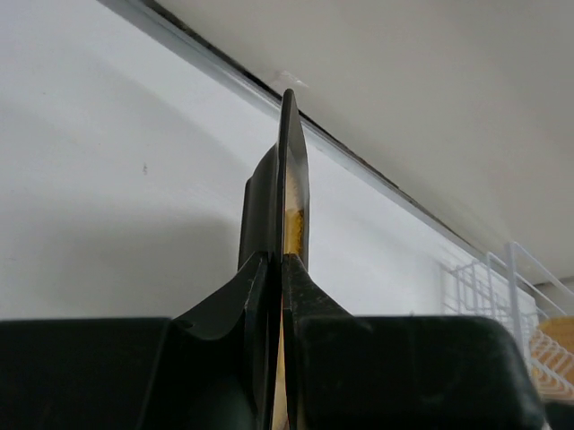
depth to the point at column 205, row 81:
40.3 centimeters.
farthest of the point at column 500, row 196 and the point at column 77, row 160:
The point at column 500, row 196.
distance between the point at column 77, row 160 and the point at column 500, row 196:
60.9 centimeters.
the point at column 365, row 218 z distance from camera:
50.5 centimeters.
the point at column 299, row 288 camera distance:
9.9 centimeters.
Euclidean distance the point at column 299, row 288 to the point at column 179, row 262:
24.2 centimeters.
